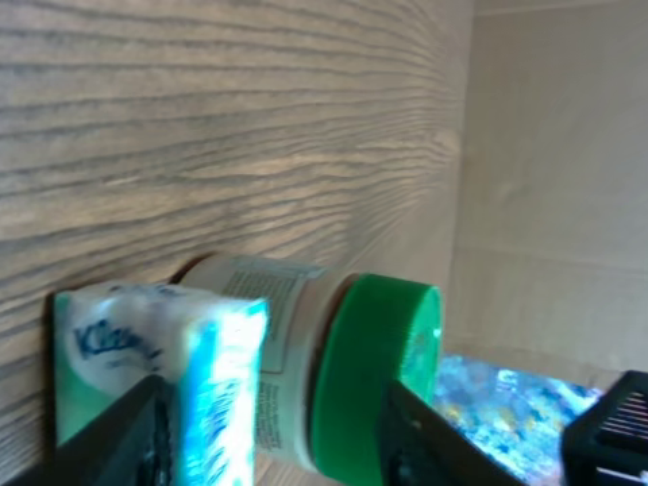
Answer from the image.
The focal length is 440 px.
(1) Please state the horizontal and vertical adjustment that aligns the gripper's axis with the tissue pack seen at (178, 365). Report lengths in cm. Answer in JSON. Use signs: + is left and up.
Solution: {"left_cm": 1.9, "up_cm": 1.0}
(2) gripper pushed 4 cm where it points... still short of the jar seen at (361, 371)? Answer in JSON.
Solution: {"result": false}
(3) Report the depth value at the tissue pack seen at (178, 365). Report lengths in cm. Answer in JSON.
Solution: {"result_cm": 9.0}
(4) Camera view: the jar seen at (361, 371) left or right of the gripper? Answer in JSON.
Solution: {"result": "right"}
